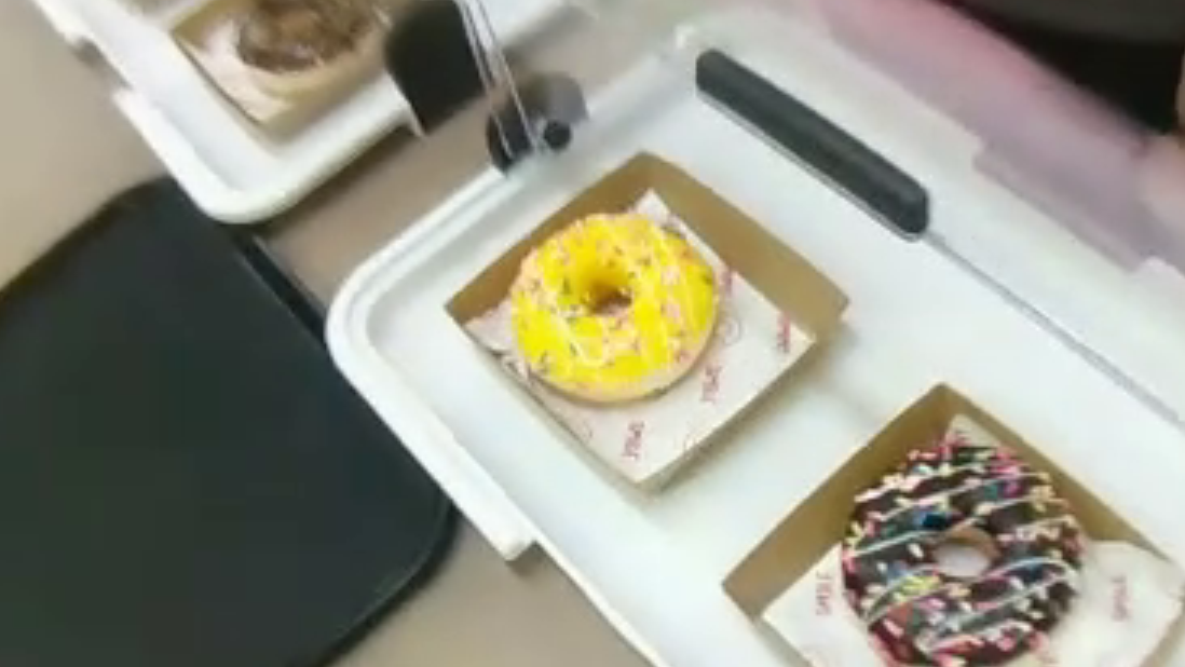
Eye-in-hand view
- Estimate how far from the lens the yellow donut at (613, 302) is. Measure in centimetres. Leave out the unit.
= 54.1
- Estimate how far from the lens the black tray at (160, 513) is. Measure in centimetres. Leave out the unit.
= 59.3
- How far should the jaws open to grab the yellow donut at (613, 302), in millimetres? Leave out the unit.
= 94
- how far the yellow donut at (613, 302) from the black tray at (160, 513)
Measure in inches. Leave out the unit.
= 10.7
